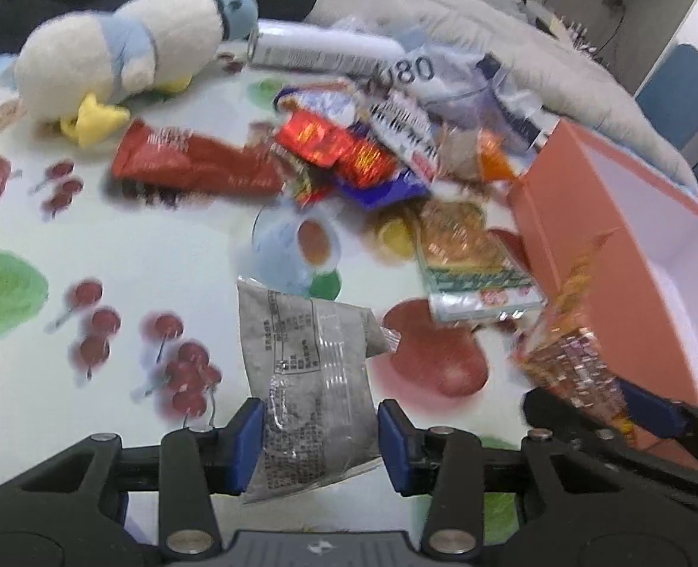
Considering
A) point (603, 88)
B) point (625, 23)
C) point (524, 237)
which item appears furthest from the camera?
point (625, 23)

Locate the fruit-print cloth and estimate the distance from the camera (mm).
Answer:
(25, 242), 257 mm

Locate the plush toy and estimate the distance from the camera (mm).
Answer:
(126, 63), 311 mm

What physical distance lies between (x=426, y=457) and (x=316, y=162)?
31.0 cm

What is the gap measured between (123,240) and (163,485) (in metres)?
0.262

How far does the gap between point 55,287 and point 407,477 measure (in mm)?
255

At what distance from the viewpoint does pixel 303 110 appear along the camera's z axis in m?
0.399

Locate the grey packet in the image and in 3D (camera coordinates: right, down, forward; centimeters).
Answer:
[308,384], at (-1.4, 3.5, 15.5)

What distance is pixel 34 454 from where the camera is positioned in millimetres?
179

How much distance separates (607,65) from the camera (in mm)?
1743

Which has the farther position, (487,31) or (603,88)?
(603,88)

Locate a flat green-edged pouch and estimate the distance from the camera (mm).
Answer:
[472,253], 390 mm

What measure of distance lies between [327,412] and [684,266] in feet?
2.031

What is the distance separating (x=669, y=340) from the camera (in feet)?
0.761

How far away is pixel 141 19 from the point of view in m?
0.328

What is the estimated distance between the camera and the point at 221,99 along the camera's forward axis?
0.442 m

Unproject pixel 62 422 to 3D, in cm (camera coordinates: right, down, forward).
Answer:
(-15.5, 7.4, 19.7)

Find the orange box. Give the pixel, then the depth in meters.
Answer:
(638, 265), 0.276 meters

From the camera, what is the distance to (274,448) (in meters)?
0.144

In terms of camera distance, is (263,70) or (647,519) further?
(263,70)

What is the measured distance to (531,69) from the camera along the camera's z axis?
72.1 centimetres

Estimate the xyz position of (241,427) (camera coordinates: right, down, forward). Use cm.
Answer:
(-2.8, 3.7, 11.0)
